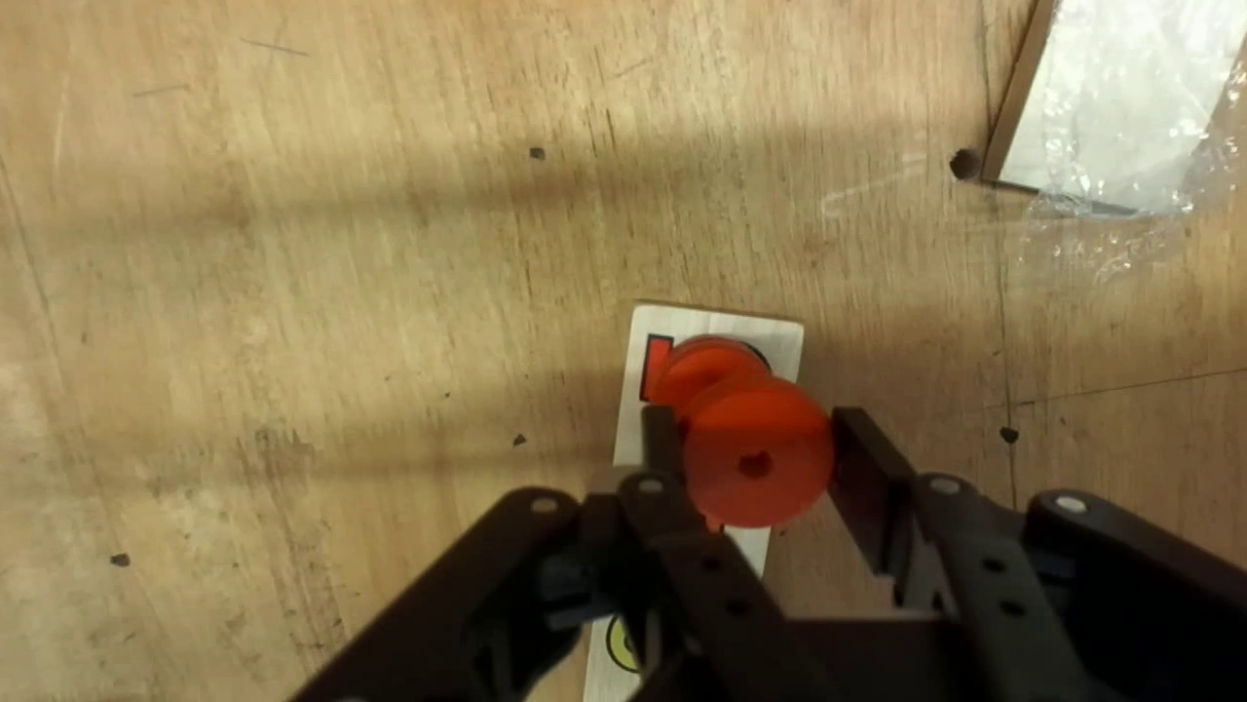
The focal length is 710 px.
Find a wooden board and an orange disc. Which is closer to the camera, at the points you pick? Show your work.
Wooden board: pixel (668, 323), depth ≈ 23.0 cm
Orange disc: pixel (760, 459), depth ≈ 16.6 cm
Compare the depths: 16.6 < 23.0
Answer: orange disc
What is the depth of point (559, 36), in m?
0.22
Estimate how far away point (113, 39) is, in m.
0.21
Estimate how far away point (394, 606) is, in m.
0.10
